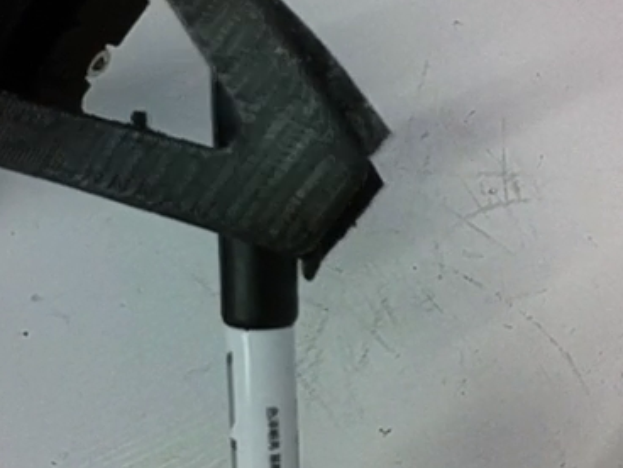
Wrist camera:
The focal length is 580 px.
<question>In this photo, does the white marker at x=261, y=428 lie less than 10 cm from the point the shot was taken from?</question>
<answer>Yes</answer>
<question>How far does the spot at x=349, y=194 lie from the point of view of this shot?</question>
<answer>Roughly 7.1 cm from the viewpoint.</answer>
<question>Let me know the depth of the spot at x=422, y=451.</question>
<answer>It's 25.2 cm away.</answer>
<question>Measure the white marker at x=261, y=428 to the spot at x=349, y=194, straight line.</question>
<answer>Roughly 3.3 cm.</answer>
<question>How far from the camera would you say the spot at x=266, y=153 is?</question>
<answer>It's roughly 7.0 cm from the lens.</answer>
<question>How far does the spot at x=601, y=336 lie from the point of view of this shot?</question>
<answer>Close to 26.9 cm.</answer>
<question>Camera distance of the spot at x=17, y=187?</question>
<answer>Somewhere near 37.4 cm.</answer>
